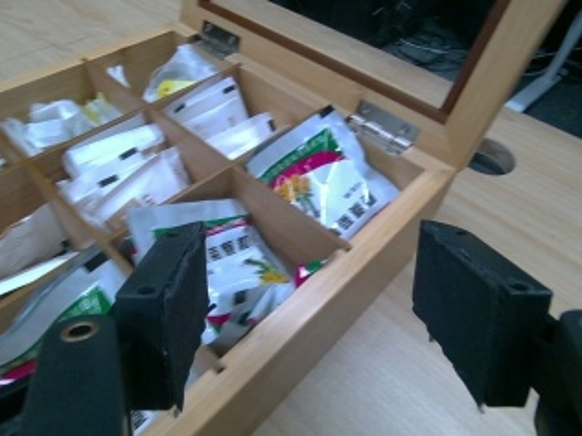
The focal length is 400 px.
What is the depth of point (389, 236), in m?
0.17
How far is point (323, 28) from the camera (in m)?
0.46
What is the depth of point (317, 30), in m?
0.46
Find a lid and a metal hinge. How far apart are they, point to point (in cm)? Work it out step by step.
Lid: pixel (339, 67), depth ≈ 23.0 cm
Metal hinge: pixel (374, 124), depth ≈ 22.1 cm
Difference in the image plane ≈ 3.9 cm
Depth difference = 23.0 - 22.1 = 0.9 cm
Distance = √(difference in the image plane² + depth difference²) = √(3.9² + 0.9²) = 4.0 cm
